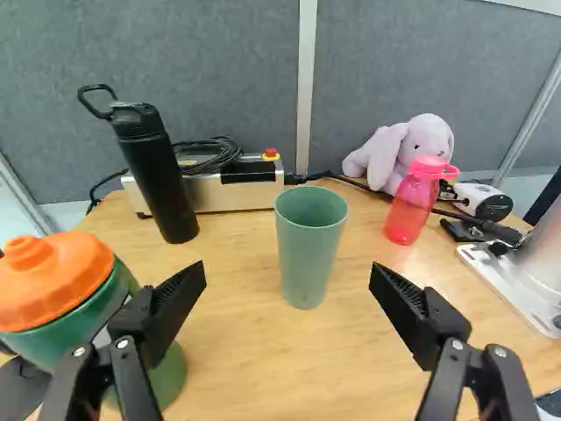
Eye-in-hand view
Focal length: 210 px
Could you tell me how far apart the spot at pixel (275, 31) and the spot at pixel (183, 28) really are (millimetres)? Roughly is fine. Answer in JSON. Answer: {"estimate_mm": 215}
How far into the scene is the light wood-topped table seen at (246, 369), counting from the camera (millimetres)? Roughly is fine. Answer in JSON. Answer: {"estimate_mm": 257}
How long would a straight line from the spot at pixel (479, 403) to the spot at pixel (161, 383) be (millimetres)? Roughly is fine. Answer in JSON. Answer: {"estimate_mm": 258}
which one closer to camera, the spot at pixel (78, 381) or the spot at pixel (142, 63)? Answer in JSON. Answer: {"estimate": "spot at pixel (78, 381)"}
In terms of depth, which comes first from the camera: the spot at pixel (57, 210) or the spot at pixel (275, 31)? Answer in JSON. Answer: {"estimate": "spot at pixel (275, 31)"}
What's the depth of the spot at pixel (479, 403) in this frame (millimetres)? Roughly is fine. Answer in JSON. Answer: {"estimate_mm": 94}
